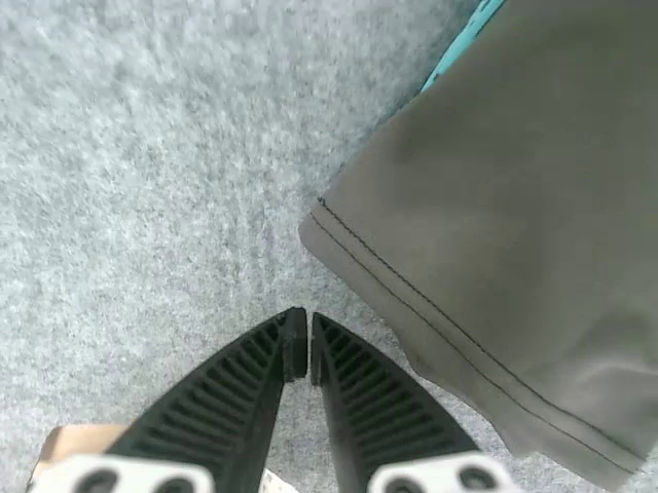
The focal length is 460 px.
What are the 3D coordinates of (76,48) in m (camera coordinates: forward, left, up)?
(0.184, 0.105, 0.079)

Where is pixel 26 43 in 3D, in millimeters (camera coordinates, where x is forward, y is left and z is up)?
(184, 125, 81)

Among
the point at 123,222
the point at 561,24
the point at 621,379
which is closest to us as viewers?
the point at 561,24

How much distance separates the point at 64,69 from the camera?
188mm

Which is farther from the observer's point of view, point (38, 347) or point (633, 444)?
point (38, 347)

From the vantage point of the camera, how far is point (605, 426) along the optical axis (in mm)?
174

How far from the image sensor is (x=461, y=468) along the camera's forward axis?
0.243 ft

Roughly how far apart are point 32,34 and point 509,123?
0.184 metres

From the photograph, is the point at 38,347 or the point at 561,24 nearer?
the point at 561,24

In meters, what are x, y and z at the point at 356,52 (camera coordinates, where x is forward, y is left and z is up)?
(0.182, -0.006, 0.076)

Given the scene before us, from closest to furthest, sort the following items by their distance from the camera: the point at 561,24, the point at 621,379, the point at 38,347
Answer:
1. the point at 561,24
2. the point at 621,379
3. the point at 38,347

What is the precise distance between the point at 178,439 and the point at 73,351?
0.644 feet

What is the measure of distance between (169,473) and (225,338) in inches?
6.45

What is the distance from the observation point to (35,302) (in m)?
0.234

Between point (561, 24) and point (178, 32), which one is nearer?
point (561, 24)

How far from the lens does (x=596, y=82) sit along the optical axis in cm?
13.8

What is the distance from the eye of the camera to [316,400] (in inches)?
9.73

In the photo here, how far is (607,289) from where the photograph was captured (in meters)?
0.155

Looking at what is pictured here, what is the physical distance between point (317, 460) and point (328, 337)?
169mm

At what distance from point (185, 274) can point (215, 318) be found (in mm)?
26

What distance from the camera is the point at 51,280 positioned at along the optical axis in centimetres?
22.9

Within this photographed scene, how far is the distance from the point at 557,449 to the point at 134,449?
6.26 inches

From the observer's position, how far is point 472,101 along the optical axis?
0.145m
